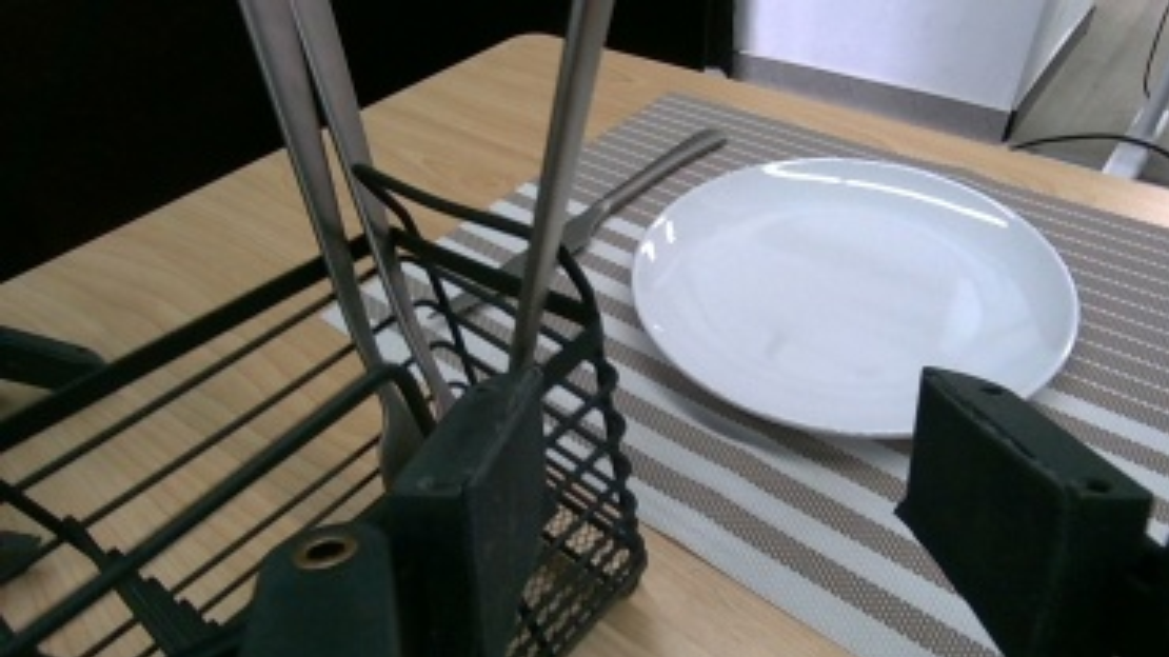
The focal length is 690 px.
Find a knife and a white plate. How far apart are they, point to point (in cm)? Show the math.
Knife: at (582, 225), depth ≈ 37.9 cm
White plate: at (835, 273), depth ≈ 34.0 cm
Gap in the image plane ≈ 13.4 cm
Depth gap = 37.9 − 34.0 = 3.9 cm
Total distance = √(gap in the image plane² + depth gap²) = √(13.4² + 3.9²) = 14.0 cm
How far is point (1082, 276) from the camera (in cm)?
33.6
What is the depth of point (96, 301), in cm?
36.7
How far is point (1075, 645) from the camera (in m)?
0.07
